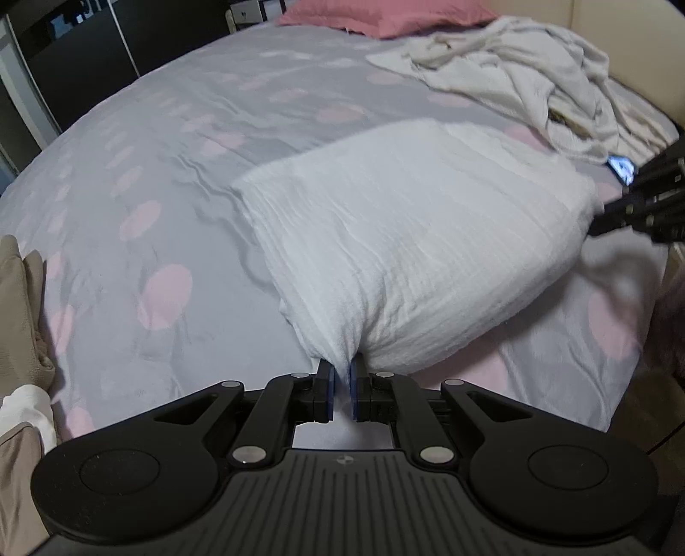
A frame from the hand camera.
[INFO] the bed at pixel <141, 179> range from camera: 41.4 centimetres
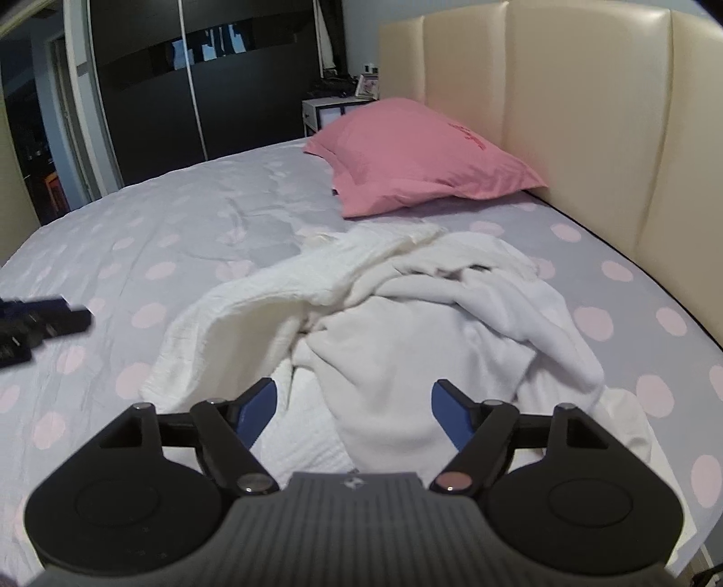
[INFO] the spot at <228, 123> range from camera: 192.6 centimetres
